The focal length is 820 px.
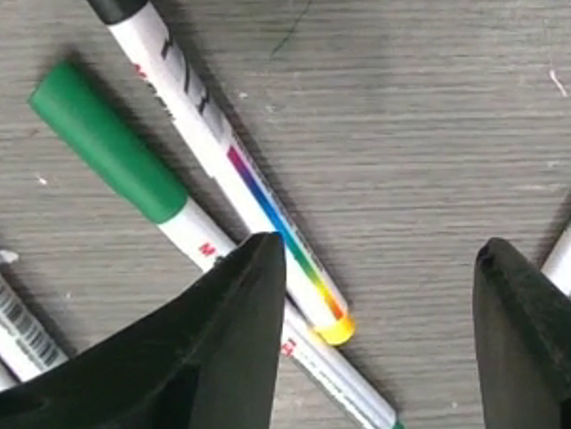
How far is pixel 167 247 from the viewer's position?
0.692 feet

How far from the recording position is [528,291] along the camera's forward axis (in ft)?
0.354

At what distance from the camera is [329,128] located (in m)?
0.191

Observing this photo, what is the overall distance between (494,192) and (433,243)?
0.021 m

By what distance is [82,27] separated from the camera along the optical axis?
178mm

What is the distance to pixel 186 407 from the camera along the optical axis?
8.0 centimetres

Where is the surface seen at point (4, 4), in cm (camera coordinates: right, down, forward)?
(-5.7, -4.4, 17.5)

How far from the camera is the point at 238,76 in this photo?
18.4 cm

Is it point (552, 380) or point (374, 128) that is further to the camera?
point (374, 128)

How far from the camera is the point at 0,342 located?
0.700 ft

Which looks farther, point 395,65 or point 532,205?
point 532,205

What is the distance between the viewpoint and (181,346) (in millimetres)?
95

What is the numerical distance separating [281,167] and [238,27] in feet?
0.120

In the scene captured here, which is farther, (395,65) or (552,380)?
(395,65)

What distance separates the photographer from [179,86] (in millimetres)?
175

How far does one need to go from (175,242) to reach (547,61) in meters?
0.096

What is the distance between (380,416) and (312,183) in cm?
7.7

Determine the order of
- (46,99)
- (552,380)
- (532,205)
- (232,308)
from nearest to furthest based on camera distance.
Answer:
(552,380) → (232,308) → (46,99) → (532,205)

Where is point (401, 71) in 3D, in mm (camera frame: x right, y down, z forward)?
(26, -32, 183)

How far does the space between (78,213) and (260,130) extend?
0.049m

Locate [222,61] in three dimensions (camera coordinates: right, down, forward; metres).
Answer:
(-0.013, -0.034, 0.182)

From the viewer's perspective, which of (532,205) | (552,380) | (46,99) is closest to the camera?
(552,380)
